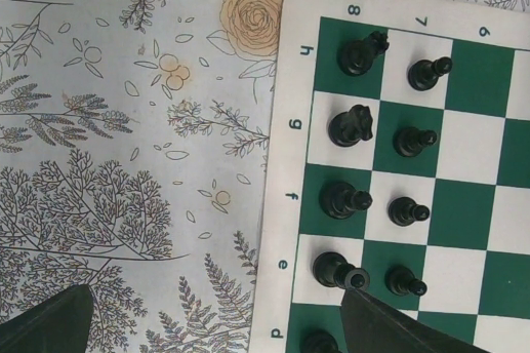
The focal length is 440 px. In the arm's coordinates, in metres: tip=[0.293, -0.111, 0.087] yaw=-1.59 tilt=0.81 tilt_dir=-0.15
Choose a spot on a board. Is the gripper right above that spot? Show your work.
Board: at (528, 253)
Going straight down, the gripper lands at: (199, 265)
Error right in the picture ≈ 0.187 m
Error up in the picture ≈ 0.005 m
Picture right, in the arm's axes = (cos(yaw), sin(yaw)) = (cos(-1.59), sin(-1.59)) = (-0.019, -1.000)
Picture up, in the arm's axes = (-sin(yaw), cos(yaw)) = (1.000, -0.019)
Move = error right × picture right + error up × picture up = 0.187 × (-0.019, -1.000) + 0.005 × (1.000, -0.019) = (0.001, -0.187) m
Goal = tip + move = (0.293, -0.111) + (0.001, -0.187) = (0.294, -0.298) m
Length of the move = √(0.001² + (-0.187)²) = 0.187 m
Lined up (within 0.02 m)? 0.187 ≥ 0.02, so no
